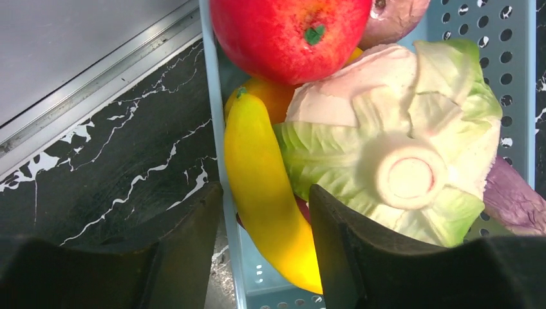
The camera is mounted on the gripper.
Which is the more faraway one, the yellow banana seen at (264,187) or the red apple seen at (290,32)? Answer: the yellow banana
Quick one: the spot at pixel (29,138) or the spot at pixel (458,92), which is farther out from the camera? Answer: the spot at pixel (29,138)
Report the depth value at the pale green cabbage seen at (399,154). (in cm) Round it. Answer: 13 cm
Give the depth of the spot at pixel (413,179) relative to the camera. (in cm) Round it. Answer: 13 cm
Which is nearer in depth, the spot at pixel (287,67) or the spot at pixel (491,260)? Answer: the spot at pixel (491,260)
